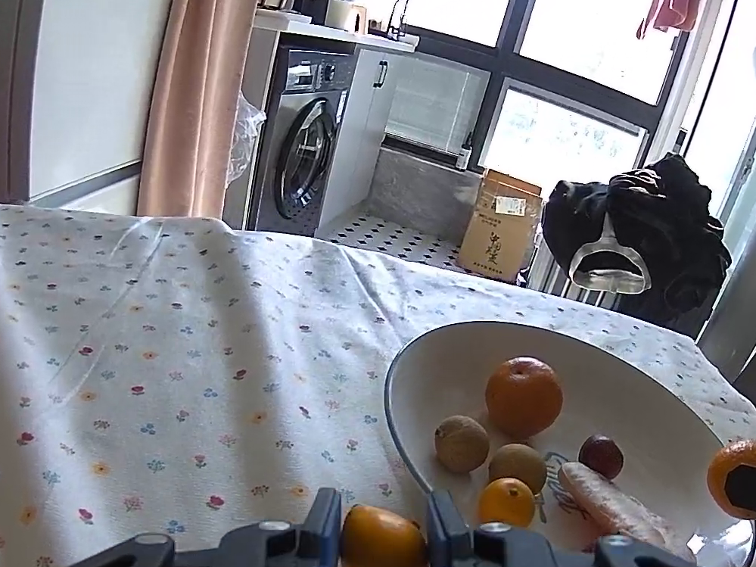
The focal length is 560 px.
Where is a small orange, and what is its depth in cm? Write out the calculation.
Location: (525, 398)
Opposite edges: (504, 362), (540, 431)
Span in pixels = sqrt((540 - 504)**2 + (431 - 362)**2) = 78 px
Real span ~ 4.2 cm
Depth = focal length * real span / span in pixels = 560 * 4.2 / 78 = 30.2 cm
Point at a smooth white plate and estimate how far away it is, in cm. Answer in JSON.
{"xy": [437, 378], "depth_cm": 29.3}
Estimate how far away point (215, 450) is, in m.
0.24
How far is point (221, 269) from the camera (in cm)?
38.1
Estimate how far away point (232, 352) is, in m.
0.31
